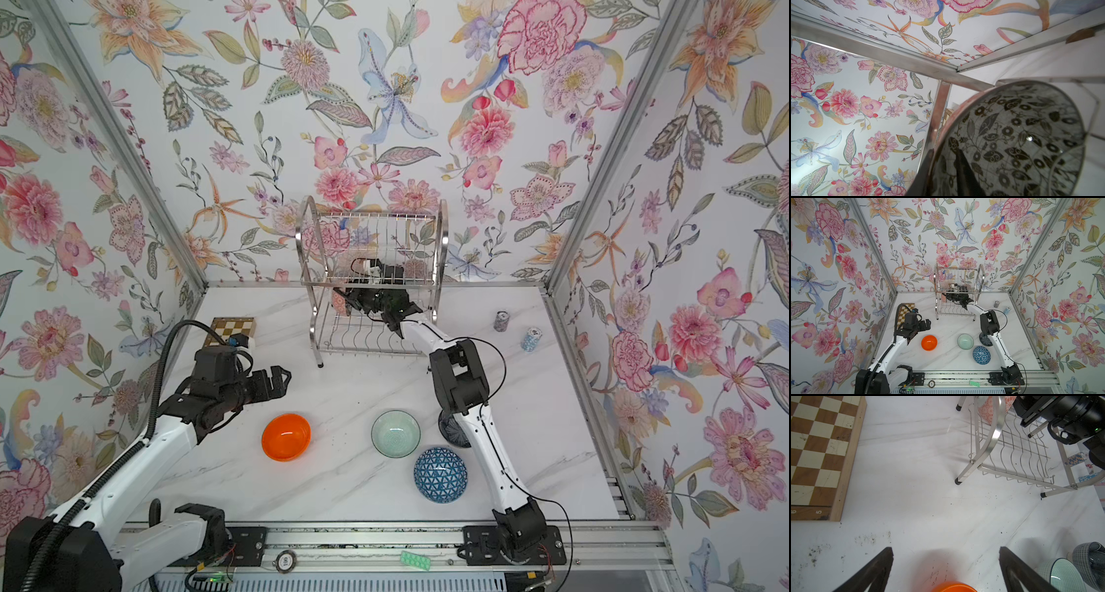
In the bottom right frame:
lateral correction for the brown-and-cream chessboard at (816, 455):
left
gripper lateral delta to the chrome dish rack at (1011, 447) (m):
0.225 to the right
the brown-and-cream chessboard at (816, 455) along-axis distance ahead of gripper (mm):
110
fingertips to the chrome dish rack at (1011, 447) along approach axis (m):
0.338
